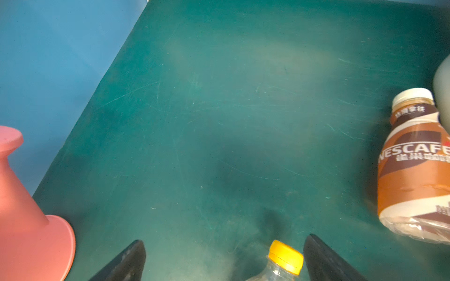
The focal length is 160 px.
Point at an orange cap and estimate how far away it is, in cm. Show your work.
Pixel: (285, 256)
Opposite edges: (281, 266), (291, 247)
Span in the image = √((291 - 281)² + (266 - 247)²) = 21 px
Physical span ≈ 1.8 cm
Depth = focal length · physical span / span in the image = 160 · 1.8 / 21 = 13.7 cm
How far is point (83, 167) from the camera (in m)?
0.231
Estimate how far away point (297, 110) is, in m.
0.226
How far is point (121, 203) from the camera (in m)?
0.211
